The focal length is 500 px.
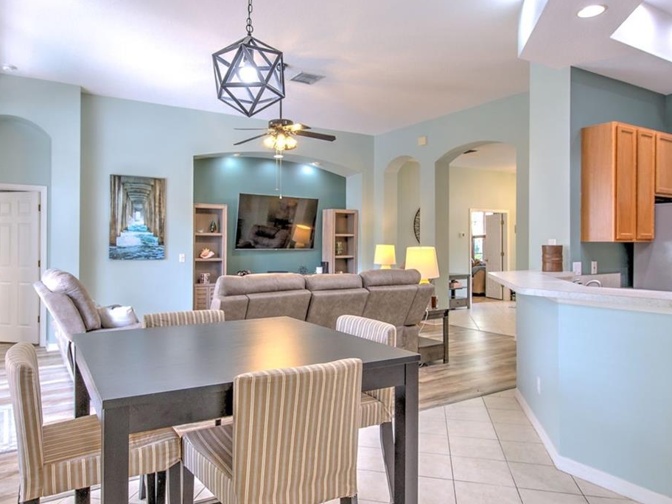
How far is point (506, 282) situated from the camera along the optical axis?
359 centimetres

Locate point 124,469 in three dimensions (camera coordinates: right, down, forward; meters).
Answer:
(-0.52, 0.54, 1.17)

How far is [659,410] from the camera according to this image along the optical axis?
96.0 inches

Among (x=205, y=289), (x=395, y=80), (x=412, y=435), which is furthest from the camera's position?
(x=205, y=289)

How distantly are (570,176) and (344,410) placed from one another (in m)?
3.76

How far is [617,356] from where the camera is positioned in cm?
261

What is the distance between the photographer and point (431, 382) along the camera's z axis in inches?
175

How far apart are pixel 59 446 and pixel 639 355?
256 centimetres

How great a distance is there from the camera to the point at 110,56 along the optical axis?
4821mm

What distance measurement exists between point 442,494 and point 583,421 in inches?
35.3

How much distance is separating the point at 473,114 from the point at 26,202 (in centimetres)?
576

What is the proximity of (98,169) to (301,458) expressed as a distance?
570cm

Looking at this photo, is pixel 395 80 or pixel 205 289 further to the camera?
pixel 205 289

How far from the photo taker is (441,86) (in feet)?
19.5

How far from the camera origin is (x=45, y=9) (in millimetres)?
3890

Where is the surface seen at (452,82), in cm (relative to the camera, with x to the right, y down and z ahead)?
(129, -191, 581)

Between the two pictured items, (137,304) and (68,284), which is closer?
(68,284)

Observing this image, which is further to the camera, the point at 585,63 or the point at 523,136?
the point at 523,136

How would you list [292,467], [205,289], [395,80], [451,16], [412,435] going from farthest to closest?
[205,289], [395,80], [451,16], [412,435], [292,467]

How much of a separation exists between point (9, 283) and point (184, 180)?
8.30 feet

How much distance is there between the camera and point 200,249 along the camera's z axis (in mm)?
7981

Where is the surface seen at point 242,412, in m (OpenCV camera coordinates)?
(-0.24, 0.41, 1.24)

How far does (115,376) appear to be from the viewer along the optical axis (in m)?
1.37
